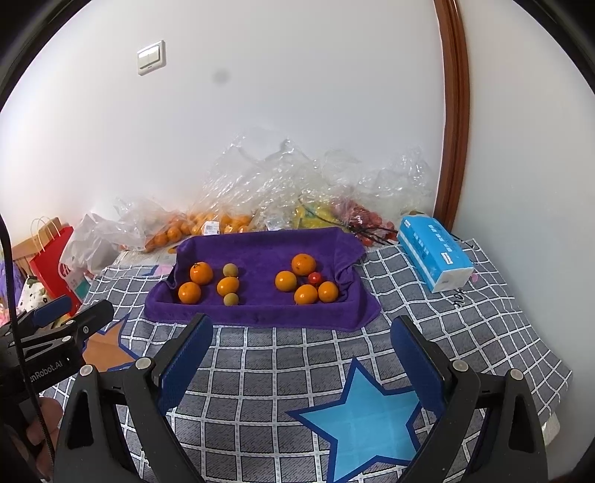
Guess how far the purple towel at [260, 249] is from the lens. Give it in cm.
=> 47.7
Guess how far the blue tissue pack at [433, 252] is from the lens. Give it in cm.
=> 34.1
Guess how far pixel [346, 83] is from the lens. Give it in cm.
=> 43.0
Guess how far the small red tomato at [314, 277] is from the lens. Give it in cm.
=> 37.6
